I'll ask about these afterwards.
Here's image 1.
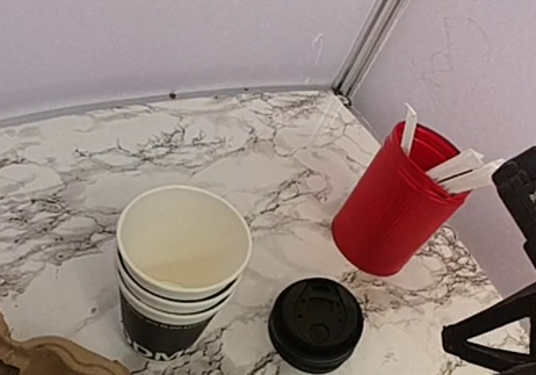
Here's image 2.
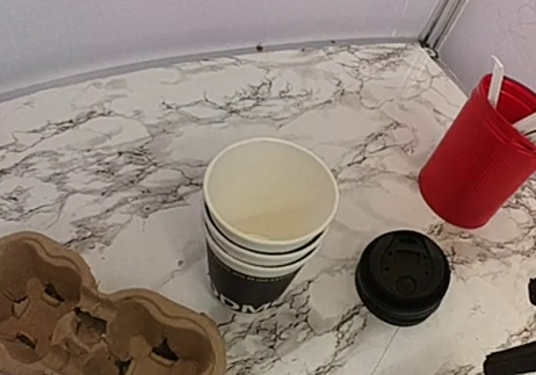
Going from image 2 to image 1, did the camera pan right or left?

Right.

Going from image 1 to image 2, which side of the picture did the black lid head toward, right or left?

Right.

